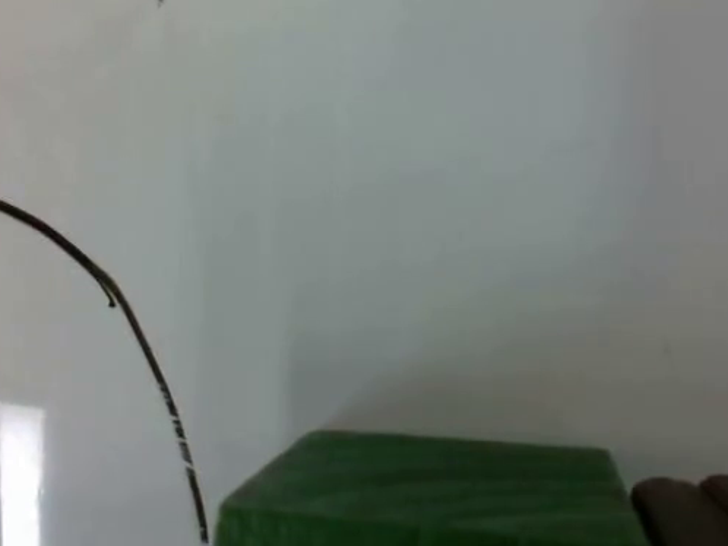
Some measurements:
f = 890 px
the green cube at pixel (427,533)/point (671,48) farther from lens: point (671,48)
range the green cube at pixel (427,533) to point (671,48): 8.9 cm
nearer to lens (point (15,200) / point (393,463)): point (393,463)
point (202,291) depth from viewpoint: 16.1 cm
point (174,527) depth estimate: 16.2 cm
camera range to point (208,94): 16.1 cm
distance from point (174,527) to point (202,291): 4.4 cm
